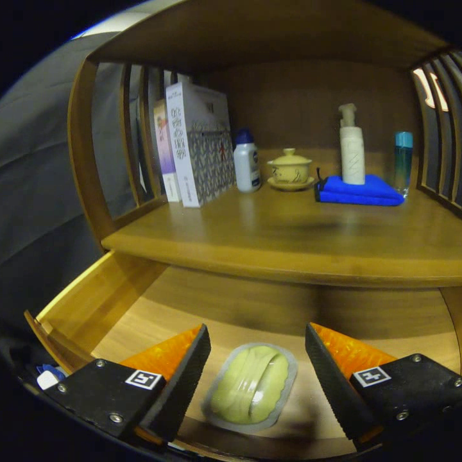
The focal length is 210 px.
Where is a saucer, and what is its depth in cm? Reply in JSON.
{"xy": [291, 187], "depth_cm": 35.4}
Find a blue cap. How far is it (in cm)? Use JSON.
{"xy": [244, 137], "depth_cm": 32.5}
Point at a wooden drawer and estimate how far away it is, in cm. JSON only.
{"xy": [95, 301], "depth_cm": 21.0}
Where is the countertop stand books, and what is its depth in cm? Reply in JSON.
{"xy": [197, 145], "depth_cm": 29.7}
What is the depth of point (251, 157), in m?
0.342
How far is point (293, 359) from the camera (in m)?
0.185
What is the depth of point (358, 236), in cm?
19.9
